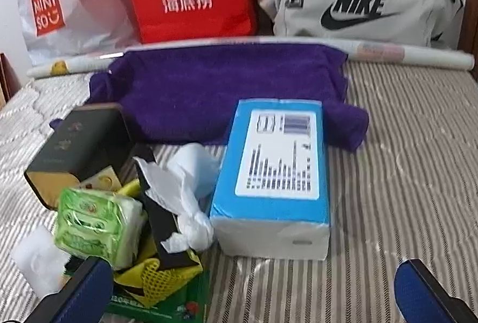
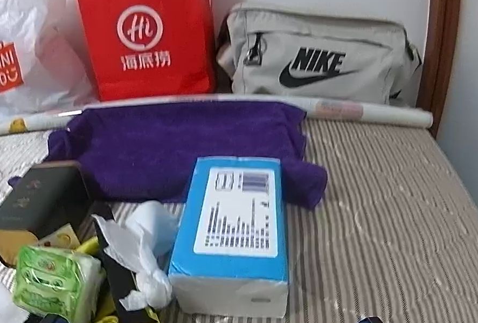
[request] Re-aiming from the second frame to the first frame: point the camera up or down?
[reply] down
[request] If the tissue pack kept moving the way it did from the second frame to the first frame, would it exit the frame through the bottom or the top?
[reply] the top
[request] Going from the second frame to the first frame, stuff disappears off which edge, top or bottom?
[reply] top
